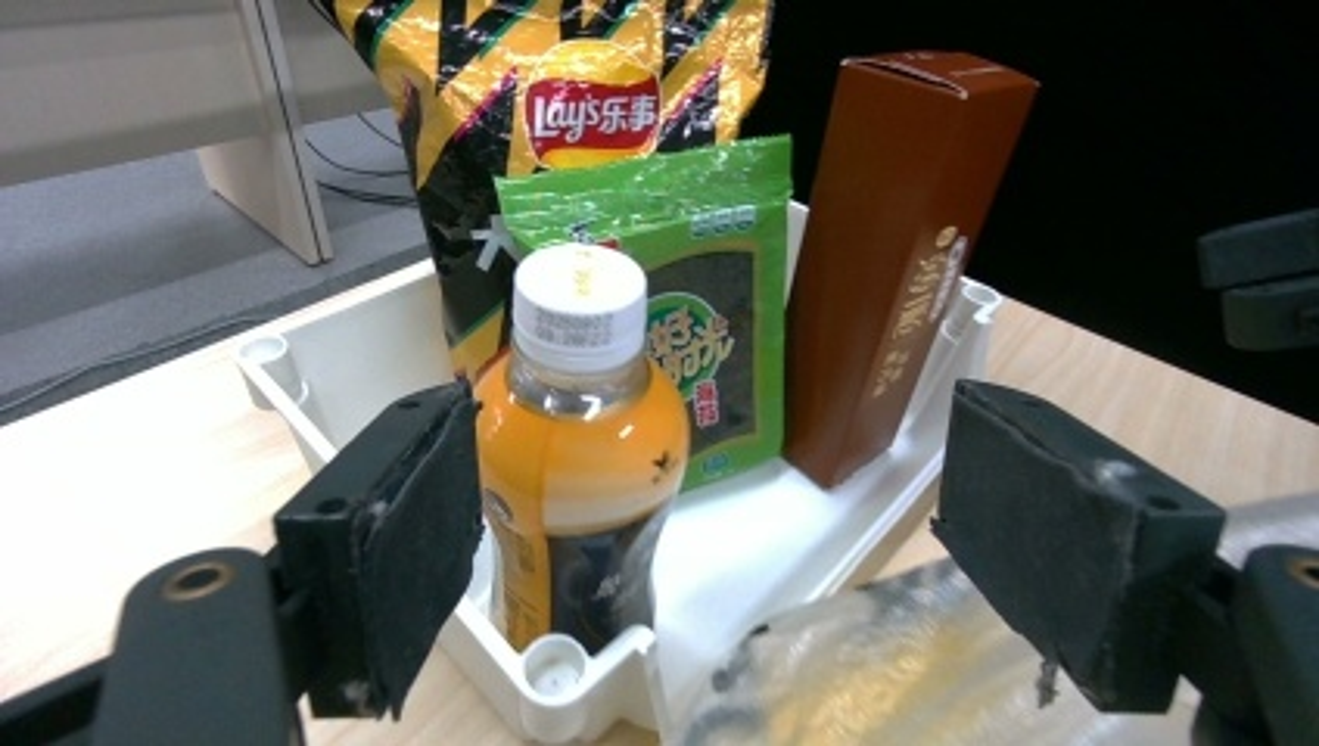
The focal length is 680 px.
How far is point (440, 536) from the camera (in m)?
0.085
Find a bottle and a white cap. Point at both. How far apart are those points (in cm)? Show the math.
Bottle: at (583, 430), depth ≈ 15.8 cm
White cap: at (580, 281), depth ≈ 15.1 cm
Offset in the image plane ≈ 3.4 cm
Depth offset = 15.8 - 15.1 = 0.7 cm
Straight-line distance = sqrt(offset in the image plane^2 + depth offset^2) = sqrt(3.4^2 + 0.7^2) = 3.5 cm
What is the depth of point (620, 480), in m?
0.162
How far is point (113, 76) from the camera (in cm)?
116.5
